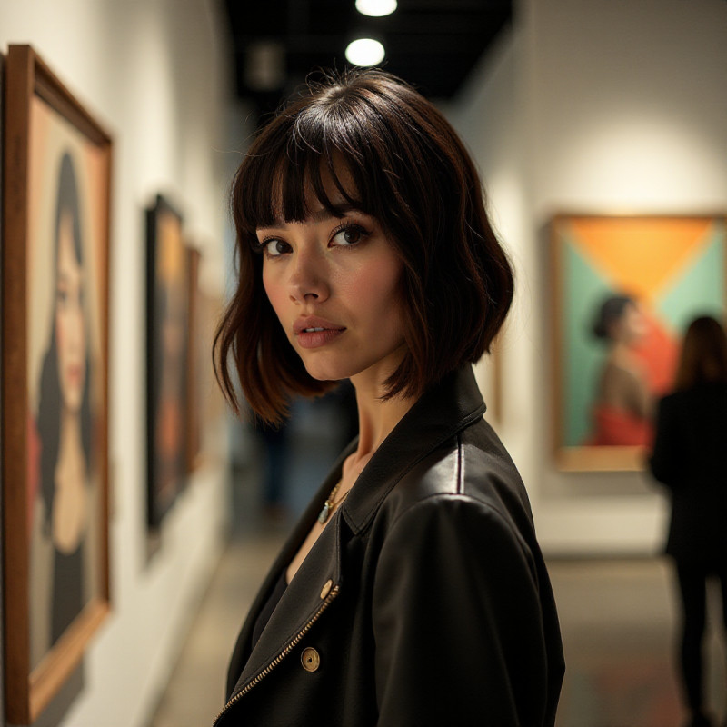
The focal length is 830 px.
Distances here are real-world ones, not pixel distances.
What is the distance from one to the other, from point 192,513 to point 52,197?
10.9 ft

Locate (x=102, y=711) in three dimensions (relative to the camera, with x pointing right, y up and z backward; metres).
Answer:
(-0.78, -1.03, -2.46)

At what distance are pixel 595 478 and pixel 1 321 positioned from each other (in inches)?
191

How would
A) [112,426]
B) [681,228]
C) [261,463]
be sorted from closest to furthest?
[112,426]
[681,228]
[261,463]

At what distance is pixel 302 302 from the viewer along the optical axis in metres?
1.07

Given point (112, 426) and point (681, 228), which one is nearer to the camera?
point (112, 426)

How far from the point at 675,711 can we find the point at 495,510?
3.16 m

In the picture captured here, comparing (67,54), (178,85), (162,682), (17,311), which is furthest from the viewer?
(178,85)

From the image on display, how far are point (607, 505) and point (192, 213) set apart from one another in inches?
136

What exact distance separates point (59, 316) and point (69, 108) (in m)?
0.49

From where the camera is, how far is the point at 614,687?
12.1 ft

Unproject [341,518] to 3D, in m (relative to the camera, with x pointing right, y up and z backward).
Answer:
(-0.03, -0.19, -1.00)

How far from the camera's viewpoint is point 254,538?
270 inches

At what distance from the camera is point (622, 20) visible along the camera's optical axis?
5.64 m

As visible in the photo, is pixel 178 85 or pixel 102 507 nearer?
pixel 102 507

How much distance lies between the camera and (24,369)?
1568mm

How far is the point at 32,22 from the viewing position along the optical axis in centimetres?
172

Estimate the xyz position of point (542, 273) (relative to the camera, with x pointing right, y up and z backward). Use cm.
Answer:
(128, 65, -591)

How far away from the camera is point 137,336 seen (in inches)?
125

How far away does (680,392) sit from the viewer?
3.29m

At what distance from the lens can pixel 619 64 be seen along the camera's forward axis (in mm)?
5715

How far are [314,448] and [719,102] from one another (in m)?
9.10
